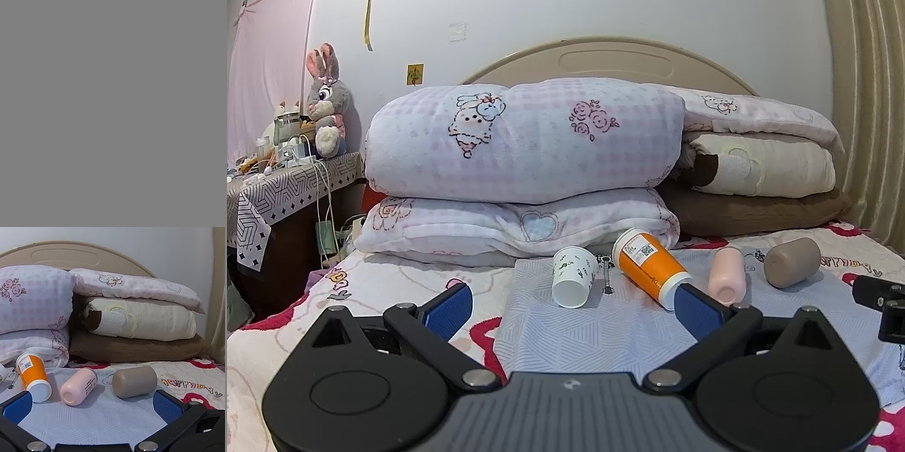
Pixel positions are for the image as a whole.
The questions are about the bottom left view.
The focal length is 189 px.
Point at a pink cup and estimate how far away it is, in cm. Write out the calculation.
Pixel: (78, 386)
Opposite edges: (69, 377), (87, 395)
Span in the image = sqrt((87 - 69)**2 + (395 - 377)**2) = 25 px
Actual span ~ 6.0 cm
Distance from the camera = focal length * actual span / span in the image = 189 * 6.0 / 25 = 45.4 cm
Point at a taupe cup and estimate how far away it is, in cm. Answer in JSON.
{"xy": [134, 381], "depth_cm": 45.3}
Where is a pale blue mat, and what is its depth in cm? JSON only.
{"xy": [97, 416], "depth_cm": 40.3}
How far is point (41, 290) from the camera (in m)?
0.534
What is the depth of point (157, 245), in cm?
107.2
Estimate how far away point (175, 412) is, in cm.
9.8
